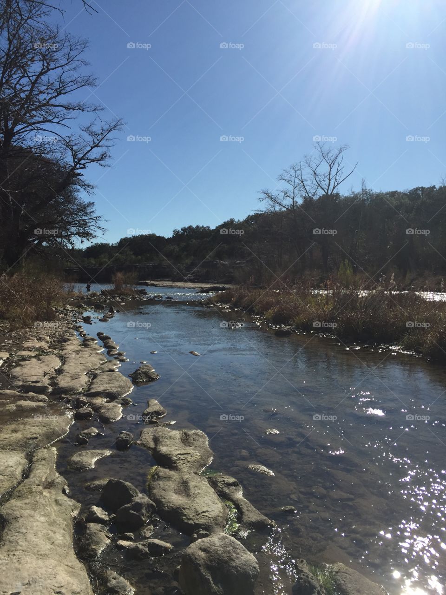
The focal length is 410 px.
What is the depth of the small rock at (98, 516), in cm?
277.5
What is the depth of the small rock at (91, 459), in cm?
367.6
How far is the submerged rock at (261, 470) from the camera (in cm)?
364.3
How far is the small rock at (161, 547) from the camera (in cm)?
252.7
